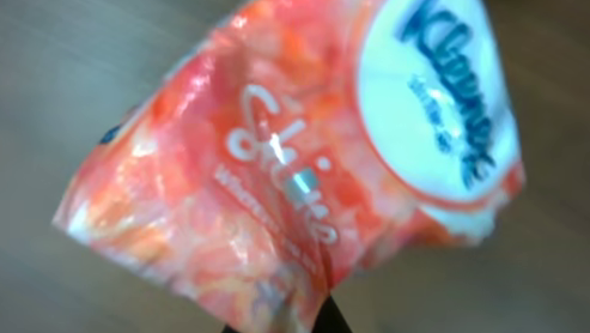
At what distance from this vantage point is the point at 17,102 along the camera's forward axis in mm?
209

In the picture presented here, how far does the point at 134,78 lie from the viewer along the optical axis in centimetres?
21.1

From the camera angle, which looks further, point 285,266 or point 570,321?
point 570,321

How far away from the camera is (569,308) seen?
204mm

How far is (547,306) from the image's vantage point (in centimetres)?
20.4

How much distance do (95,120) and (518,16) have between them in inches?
9.61

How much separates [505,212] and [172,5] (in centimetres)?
21.5

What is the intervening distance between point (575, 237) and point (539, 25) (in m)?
0.118

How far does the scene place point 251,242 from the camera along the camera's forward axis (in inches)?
2.55

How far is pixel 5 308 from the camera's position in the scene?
0.657ft

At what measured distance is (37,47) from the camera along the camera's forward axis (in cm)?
21.2

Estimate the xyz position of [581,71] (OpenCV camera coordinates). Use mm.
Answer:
(159, -53, 214)

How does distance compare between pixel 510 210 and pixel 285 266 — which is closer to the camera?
pixel 285 266

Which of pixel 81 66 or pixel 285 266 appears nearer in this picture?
pixel 285 266

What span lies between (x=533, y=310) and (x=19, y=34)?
0.316 metres

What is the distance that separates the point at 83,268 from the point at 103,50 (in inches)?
4.67

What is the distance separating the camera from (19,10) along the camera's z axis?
213mm

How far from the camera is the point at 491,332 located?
0.202m

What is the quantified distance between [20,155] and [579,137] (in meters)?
0.304

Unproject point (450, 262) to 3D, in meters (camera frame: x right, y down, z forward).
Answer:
(0.081, 0.050, 0.205)

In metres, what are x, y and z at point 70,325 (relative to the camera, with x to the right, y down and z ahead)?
(-0.115, 0.081, 0.200)
